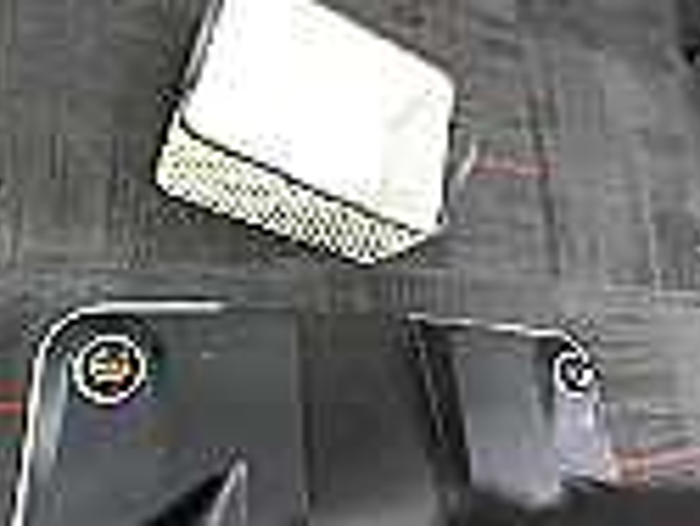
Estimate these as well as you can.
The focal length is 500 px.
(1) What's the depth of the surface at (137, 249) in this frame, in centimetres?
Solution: 68.7 cm
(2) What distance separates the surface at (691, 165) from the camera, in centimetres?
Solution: 146.8 cm
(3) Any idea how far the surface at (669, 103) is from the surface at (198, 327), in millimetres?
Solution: 1535 mm
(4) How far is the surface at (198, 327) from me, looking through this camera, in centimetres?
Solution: 45.1 cm
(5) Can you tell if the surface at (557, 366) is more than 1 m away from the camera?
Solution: no
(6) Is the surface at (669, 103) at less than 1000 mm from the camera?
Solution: no
